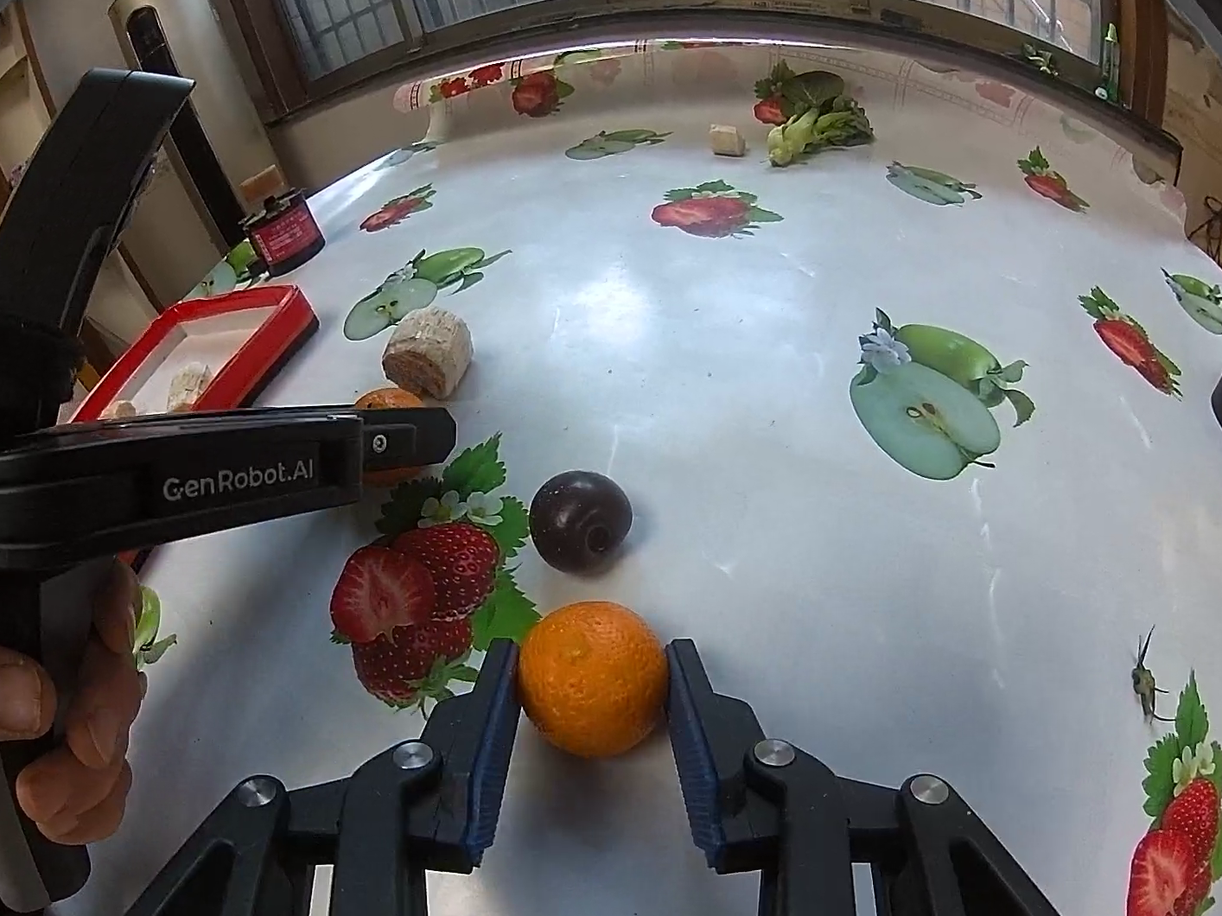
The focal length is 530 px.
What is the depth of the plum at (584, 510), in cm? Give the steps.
True size ≈ 2.8 cm
Edges: (547, 562), (608, 477)
Size in pixels = √((608 - 547)² + (562 - 477)²) = 105 px
Depth = focal length × true size / size in pixels = 530 × 2.8 / 105 = 14.1 cm
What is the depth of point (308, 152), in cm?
145.0
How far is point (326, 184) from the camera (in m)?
1.564
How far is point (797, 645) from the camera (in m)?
0.125
